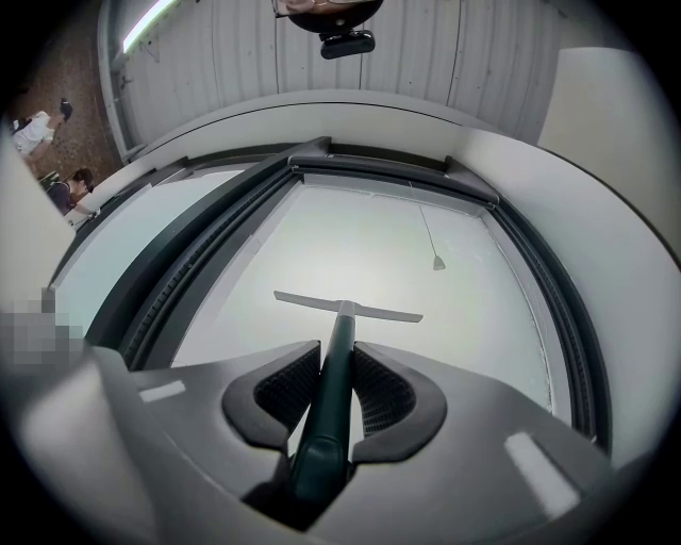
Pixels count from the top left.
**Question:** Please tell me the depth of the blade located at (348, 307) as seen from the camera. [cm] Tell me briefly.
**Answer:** Approximately 17 centimetres.

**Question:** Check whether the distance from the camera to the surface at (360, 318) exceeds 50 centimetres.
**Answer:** No.

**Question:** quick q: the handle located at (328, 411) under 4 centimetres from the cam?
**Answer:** No.

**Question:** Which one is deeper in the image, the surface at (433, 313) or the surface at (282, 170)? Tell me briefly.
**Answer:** The surface at (282, 170) sits farther back.

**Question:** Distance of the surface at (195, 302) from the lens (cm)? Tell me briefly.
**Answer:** The camera is 23 centimetres from the surface at (195, 302).

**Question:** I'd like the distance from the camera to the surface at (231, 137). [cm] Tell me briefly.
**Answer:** About 100 centimetres from the camera.

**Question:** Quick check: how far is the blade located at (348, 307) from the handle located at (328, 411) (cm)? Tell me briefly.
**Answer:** Looks like 11 centimetres.

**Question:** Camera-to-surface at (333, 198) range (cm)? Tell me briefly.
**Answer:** Its depth is about 52 centimetres.

